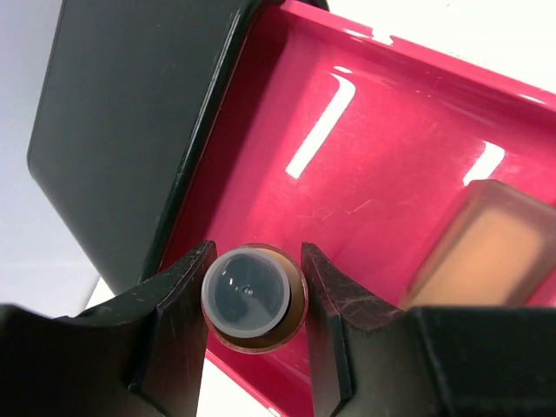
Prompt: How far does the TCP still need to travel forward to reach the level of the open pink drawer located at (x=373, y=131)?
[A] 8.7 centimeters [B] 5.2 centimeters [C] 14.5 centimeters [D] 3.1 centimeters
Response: B

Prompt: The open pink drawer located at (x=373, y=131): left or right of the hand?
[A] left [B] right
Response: B

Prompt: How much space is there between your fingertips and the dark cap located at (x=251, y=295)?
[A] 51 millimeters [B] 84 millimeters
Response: A

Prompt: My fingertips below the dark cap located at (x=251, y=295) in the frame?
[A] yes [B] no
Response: B

